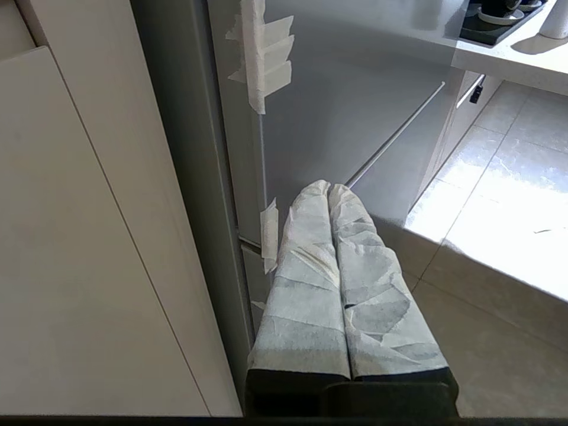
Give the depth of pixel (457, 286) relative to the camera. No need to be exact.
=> Close to 132 cm.
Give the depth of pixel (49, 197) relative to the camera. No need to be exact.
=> Close to 31 cm.
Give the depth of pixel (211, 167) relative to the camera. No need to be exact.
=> Close to 42 cm.
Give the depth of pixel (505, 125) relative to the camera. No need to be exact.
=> Close to 187 cm.
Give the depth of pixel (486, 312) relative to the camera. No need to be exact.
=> Close to 126 cm.
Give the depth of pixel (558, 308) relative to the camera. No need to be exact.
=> Close to 127 cm.
